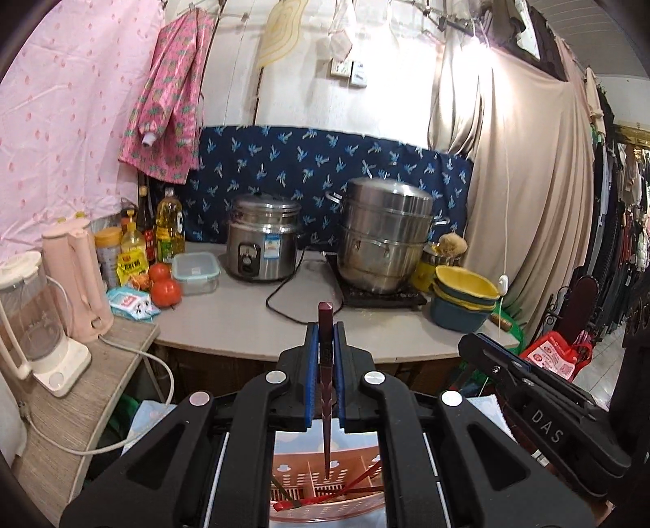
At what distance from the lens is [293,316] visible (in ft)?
2.13

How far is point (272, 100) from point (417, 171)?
0.69m

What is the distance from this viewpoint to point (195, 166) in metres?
0.83

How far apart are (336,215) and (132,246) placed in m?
0.78

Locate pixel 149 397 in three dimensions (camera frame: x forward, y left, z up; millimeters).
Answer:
(482, 479, -366)

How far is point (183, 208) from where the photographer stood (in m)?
0.96

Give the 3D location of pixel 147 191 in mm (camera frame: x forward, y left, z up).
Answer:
(706, 639, 258)

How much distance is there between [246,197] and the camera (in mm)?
736

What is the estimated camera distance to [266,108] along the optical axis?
0.90m

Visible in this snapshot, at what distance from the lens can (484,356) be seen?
0.12m

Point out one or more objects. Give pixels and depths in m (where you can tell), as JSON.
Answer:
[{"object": "blender", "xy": [33, 321]}, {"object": "pink slotted utensil holder", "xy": [349, 459], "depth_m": 0.225}, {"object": "rice cooker", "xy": [261, 244], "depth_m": 0.716}, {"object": "steel steamer pot", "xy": [383, 235], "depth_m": 0.660}, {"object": "grey counter", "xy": [244, 321], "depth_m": 0.592}, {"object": "pink kettle", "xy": [75, 280]}]

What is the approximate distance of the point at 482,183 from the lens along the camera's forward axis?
2.725ft

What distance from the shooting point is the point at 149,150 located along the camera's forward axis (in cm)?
67.5

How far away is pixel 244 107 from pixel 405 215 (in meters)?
0.82

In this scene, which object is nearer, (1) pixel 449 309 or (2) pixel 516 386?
(2) pixel 516 386

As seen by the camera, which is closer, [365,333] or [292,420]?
[292,420]

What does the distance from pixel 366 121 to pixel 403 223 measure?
24.23 inches
